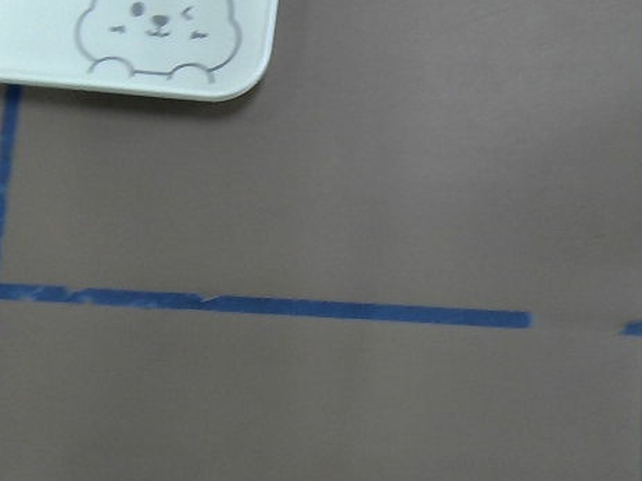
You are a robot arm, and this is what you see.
dist the surface at (344, 333) to the surface at (624, 83) (cm): 23
measured depth of the surface at (344, 333) (cm): 37
range the surface at (563, 223) to the surface at (255, 70) (cm): 21
